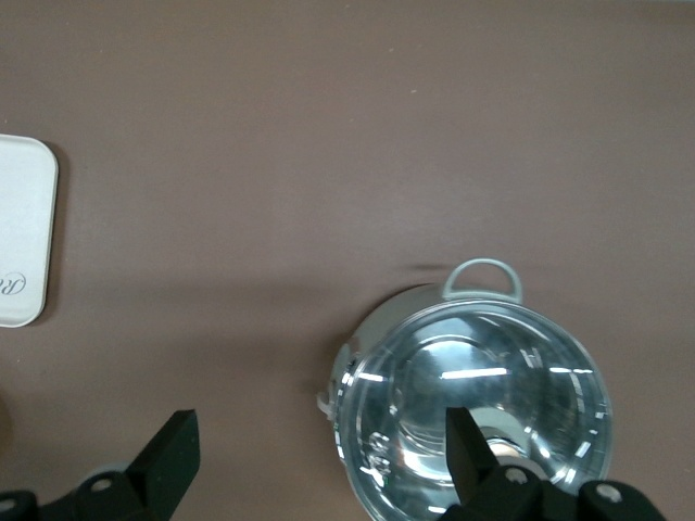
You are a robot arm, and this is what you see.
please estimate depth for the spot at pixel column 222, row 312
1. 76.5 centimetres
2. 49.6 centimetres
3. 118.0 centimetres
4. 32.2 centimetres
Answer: 2.
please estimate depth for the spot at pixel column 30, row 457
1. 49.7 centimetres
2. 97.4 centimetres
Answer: 1.
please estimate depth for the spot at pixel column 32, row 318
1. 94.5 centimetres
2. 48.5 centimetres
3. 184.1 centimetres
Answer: 2.
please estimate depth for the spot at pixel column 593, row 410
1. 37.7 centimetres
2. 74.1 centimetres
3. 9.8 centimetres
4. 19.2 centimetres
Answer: 1.
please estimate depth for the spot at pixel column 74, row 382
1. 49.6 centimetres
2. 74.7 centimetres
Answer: 1.
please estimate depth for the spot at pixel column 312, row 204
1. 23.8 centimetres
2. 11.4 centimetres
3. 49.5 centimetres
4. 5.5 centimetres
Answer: 3.
